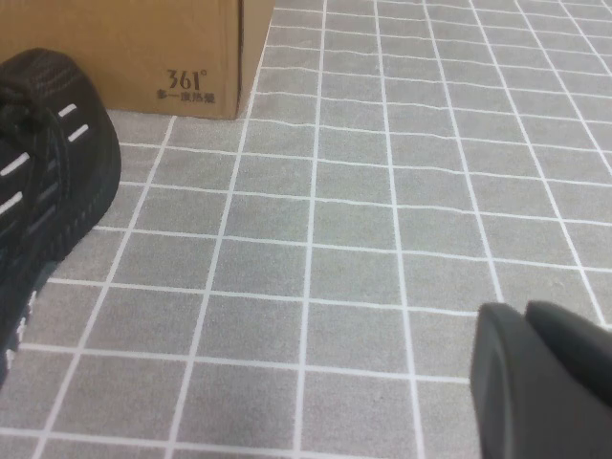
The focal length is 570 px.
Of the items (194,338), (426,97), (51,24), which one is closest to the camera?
(194,338)

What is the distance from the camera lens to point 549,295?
296mm

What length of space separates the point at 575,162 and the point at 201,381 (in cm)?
28.7

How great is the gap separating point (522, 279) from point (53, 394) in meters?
0.231

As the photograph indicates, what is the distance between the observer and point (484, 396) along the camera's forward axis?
0.368ft

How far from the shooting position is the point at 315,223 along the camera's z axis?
0.323 meters

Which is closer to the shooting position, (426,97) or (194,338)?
(194,338)

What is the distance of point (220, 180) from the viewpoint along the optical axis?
1.132 ft

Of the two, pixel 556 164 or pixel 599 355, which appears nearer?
pixel 599 355

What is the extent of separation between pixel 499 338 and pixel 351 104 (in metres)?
0.338

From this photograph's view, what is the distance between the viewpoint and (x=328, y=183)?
0.350 metres

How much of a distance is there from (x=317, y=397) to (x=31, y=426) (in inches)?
4.49

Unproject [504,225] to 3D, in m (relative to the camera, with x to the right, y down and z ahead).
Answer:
(0.119, -0.006, 0.333)

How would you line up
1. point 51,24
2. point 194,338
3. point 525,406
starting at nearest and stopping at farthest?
point 525,406 → point 194,338 → point 51,24

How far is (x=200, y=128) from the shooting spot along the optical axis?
0.382 meters

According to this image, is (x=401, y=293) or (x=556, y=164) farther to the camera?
(x=556, y=164)

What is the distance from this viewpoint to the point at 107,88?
376mm

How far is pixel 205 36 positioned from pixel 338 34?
0.186 meters

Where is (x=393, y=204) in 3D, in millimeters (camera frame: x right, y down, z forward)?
(57, -19, 340)

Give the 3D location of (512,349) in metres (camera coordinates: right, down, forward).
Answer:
(0.034, 0.018, 0.091)

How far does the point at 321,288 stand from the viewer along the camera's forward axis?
288 mm

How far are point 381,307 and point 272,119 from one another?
6.83 inches

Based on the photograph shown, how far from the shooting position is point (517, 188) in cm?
35.9
